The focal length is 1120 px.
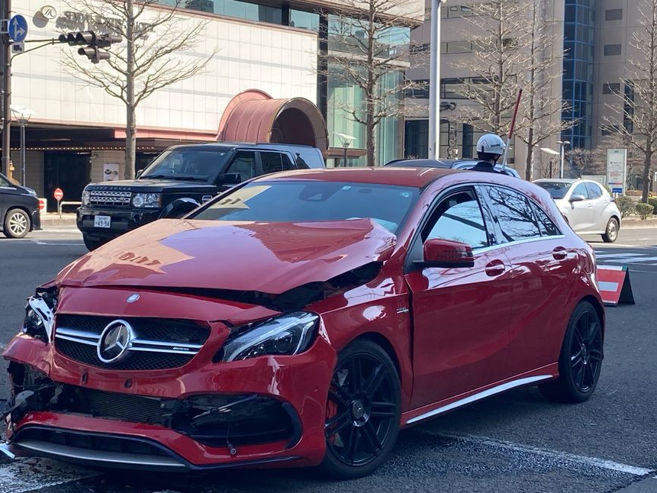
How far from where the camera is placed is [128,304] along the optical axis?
5.16 metres

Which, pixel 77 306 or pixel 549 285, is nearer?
pixel 77 306

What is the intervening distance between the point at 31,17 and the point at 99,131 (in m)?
5.38

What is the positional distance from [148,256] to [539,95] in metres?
59.6

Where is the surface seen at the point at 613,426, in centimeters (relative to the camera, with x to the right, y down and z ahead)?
(180, 114, 707)

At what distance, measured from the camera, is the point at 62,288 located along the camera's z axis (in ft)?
18.3

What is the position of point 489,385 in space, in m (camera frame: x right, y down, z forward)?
(0.97, 0.84, 6.73)

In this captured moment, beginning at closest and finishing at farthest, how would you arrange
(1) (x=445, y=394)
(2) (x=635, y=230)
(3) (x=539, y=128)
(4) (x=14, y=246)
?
1. (1) (x=445, y=394)
2. (4) (x=14, y=246)
3. (2) (x=635, y=230)
4. (3) (x=539, y=128)

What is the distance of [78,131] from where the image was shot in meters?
44.2

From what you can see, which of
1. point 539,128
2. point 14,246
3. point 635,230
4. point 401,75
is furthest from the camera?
point 539,128

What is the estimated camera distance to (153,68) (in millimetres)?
45838

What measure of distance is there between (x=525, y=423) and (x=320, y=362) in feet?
7.89

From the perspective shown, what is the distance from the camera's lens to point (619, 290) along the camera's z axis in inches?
547

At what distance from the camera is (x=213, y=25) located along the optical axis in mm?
47821

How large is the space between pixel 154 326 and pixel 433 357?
5.58ft

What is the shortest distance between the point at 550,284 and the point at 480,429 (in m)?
1.13

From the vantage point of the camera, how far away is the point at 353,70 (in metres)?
50.3

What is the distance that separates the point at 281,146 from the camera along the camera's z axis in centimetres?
1934

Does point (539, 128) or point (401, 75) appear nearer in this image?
point (401, 75)

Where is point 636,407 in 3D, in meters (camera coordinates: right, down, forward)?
(2.11, 1.11, 7.66)

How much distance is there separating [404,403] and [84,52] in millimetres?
30039

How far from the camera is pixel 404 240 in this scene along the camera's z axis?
609 centimetres

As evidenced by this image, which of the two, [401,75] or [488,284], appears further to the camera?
[401,75]
